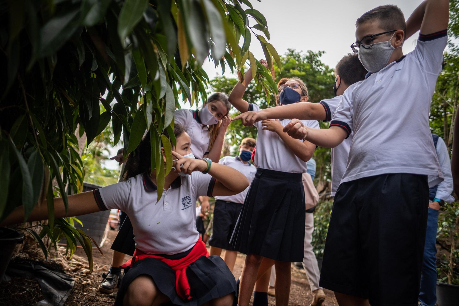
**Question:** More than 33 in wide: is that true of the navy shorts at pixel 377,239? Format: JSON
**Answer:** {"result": false}

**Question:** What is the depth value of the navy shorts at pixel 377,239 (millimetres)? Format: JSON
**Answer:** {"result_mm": 1317}

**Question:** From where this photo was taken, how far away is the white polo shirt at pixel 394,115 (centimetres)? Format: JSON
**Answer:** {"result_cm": 137.1}

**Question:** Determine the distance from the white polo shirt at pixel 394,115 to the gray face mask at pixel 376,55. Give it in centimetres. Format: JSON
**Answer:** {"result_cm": 22.6}

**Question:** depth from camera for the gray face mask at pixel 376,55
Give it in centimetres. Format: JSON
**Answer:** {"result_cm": 147.9}

